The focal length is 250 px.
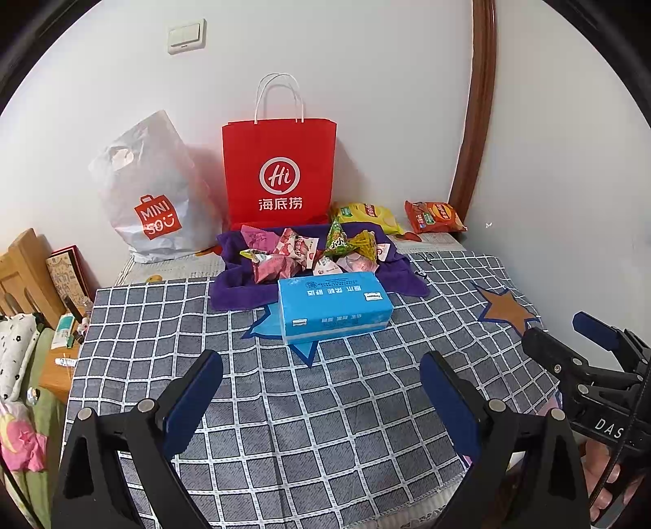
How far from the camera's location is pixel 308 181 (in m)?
0.506

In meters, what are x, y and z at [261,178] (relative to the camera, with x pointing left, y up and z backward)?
(0.125, 0.217, -0.482)

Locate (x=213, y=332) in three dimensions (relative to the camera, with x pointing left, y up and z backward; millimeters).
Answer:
(165, -77, -354)

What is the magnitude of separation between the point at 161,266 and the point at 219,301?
22.2cm

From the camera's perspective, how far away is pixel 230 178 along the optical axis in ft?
1.525

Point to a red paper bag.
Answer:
[280, 171]

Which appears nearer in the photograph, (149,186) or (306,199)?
(149,186)

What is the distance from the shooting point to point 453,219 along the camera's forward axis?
675 mm

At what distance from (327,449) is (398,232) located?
1.747 feet

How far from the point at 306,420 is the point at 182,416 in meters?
0.227

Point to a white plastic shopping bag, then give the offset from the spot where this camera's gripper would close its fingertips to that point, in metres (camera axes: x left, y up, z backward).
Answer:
(150,191), offset (0.330, 0.210, -0.248)

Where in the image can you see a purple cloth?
(239, 284)

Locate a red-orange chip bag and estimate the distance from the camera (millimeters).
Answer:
[433, 216], 671 millimeters

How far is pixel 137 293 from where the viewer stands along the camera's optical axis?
1.248 ft

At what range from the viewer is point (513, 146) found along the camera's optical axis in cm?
46.6

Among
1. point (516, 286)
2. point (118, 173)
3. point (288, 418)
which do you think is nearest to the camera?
point (288, 418)

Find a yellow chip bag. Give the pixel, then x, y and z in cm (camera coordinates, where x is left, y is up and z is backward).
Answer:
(366, 216), at (-11.5, 16.9, -61.8)

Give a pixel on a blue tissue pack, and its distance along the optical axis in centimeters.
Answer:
(334, 304), 33.8 centimeters

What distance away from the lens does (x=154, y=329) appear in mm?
340

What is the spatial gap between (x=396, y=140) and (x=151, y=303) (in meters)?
0.705

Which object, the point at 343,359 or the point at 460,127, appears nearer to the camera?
the point at 343,359

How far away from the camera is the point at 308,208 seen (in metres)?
0.545

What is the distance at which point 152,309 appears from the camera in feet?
1.213
